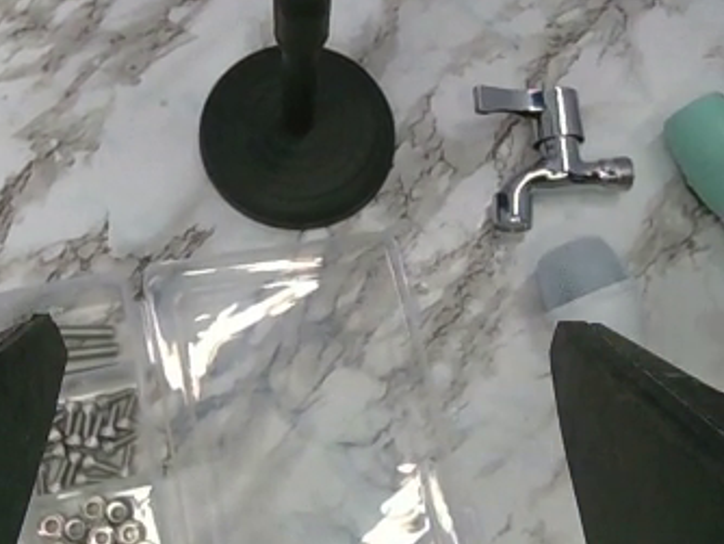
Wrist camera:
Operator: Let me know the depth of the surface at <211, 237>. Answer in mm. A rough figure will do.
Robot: It's about 462 millimetres away.
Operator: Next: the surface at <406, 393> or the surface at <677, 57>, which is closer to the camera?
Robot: That would be the surface at <406, 393>.
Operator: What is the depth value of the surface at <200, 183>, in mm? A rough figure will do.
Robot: Close to 469 millimetres.
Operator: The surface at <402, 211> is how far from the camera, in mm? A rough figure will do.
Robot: I'd say 475 millimetres.
